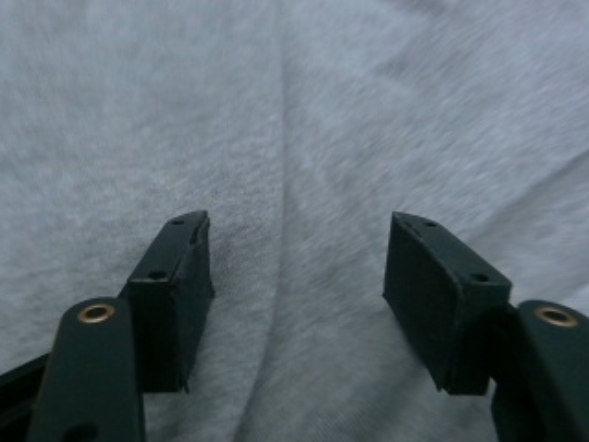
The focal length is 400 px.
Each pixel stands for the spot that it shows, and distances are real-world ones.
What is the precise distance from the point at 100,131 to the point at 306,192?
0.241ft

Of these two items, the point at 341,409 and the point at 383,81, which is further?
the point at 383,81

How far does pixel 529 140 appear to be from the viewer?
6.40 inches

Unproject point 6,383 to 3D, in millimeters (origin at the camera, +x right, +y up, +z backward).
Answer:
(-46, -26, -59)

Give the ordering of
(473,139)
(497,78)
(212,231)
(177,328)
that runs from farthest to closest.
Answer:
(497,78) > (473,139) > (212,231) > (177,328)

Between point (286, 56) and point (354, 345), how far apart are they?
4.84 inches

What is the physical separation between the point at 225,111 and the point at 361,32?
0.265 ft

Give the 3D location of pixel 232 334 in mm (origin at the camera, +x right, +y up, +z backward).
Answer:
(-15, -26, -92)

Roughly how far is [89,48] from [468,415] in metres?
0.176

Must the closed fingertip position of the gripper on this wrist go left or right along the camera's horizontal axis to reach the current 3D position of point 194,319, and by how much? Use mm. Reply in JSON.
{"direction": "left", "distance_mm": 21}

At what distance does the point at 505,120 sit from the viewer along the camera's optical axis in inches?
6.60

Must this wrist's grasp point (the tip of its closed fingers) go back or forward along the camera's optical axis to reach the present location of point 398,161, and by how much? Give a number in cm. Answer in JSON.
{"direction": "forward", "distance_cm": 2.8}

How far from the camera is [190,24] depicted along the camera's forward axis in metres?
0.163

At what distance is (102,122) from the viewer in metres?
0.134

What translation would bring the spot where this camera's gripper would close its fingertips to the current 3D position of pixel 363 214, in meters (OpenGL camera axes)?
(0.021, 0.010, -0.011)

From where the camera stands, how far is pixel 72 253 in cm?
9.8

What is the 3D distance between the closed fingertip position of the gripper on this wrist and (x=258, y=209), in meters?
0.015

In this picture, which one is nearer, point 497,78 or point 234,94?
point 234,94

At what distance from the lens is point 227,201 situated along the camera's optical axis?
118 mm

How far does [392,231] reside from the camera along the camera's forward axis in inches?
3.92

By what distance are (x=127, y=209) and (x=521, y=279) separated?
0.360 ft

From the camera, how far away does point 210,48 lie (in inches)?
6.31

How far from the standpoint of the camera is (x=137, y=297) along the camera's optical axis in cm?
7.0

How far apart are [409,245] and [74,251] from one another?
83 millimetres

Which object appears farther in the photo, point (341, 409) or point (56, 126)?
point (56, 126)

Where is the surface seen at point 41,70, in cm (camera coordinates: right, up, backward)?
(-9.8, 5.8, -14.6)

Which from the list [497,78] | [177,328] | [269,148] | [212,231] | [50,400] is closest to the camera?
[50,400]
